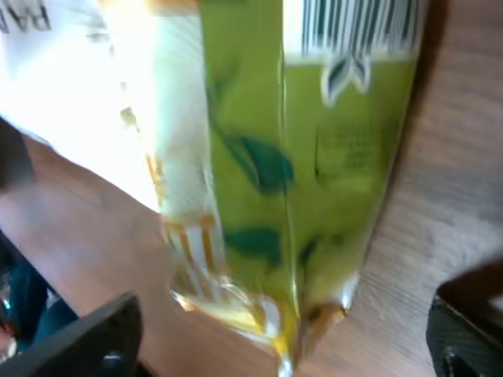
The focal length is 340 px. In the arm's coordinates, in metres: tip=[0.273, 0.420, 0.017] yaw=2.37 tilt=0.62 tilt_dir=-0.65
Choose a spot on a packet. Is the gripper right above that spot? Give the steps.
Packet: pixel (298, 179)
Where the gripper would land: (283, 311)
Offset right in the image ≈ 0.008 m
Offset up in the image ≈ 0.045 m
Image right, in the arm's axes = (cos(yaw), sin(yaw)) = (cos(2.37), sin(2.37)) = (-0.717, 0.697)
Image up, in the arm's axes = (-sin(yaw), cos(yaw)) = (-0.697, -0.717)
Move = offset right × image right + offset up × image up = 0.008 × (-0.717, 0.697) + 0.045 × (-0.697, -0.717) = (-0.037, -0.027) m
New position = tip + move = (0.273, 0.420) + (-0.037, -0.027) = (0.236, 0.393) m
Length of the move = √((-0.037)² + (-0.027)²) = 0.046 m
Lined up (within 0.02 m)? 0.046 ≥ 0.02, so no
